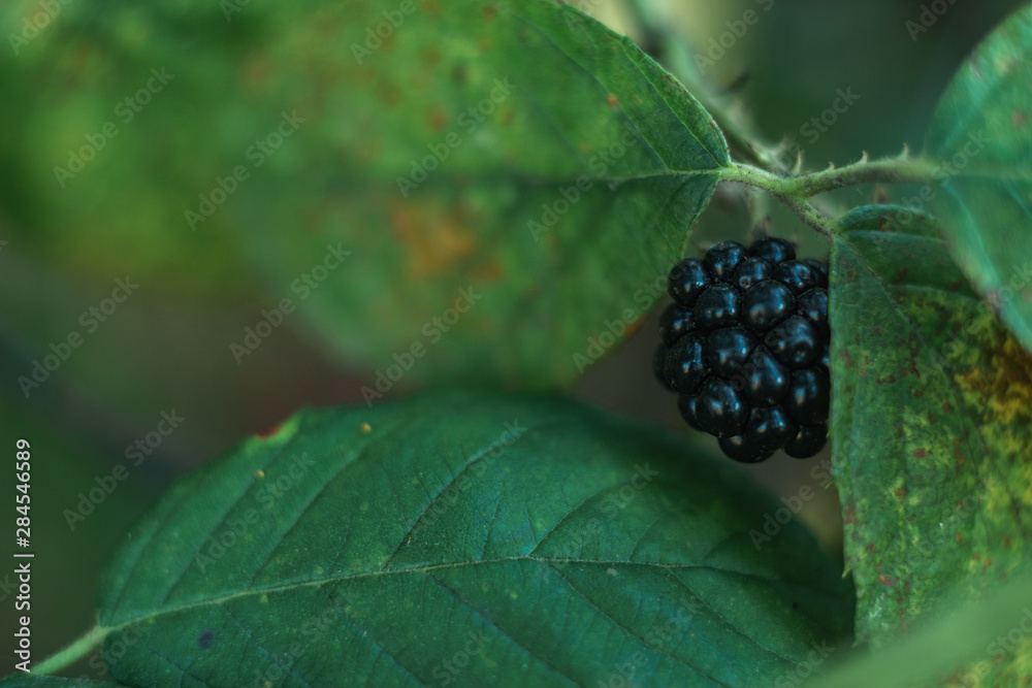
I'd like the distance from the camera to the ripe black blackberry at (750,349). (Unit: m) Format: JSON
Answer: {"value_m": 0.10}
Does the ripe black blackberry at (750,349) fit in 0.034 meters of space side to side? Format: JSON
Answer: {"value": true}
